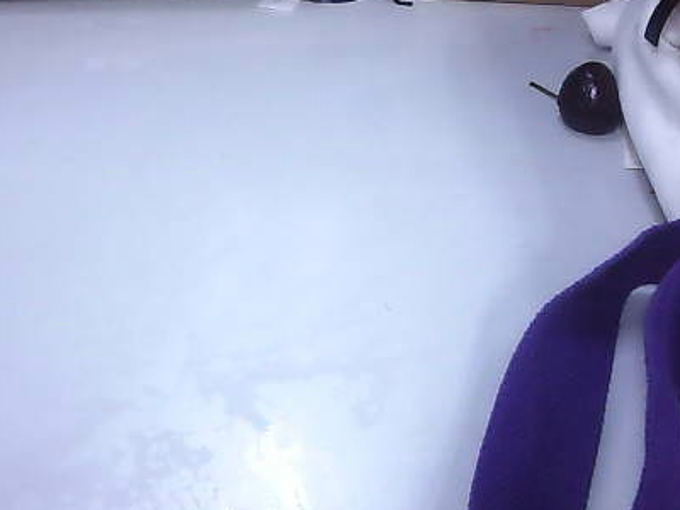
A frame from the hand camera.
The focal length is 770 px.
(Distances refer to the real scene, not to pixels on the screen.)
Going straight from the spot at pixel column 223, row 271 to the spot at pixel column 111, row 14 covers two hundred sixteen millimetres.
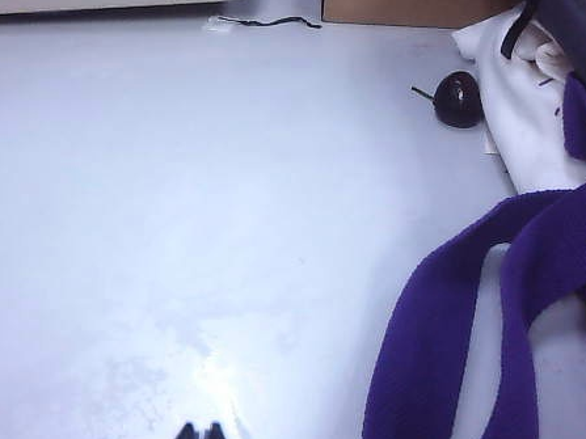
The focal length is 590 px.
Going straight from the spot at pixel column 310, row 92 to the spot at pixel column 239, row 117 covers fifty millimetres.
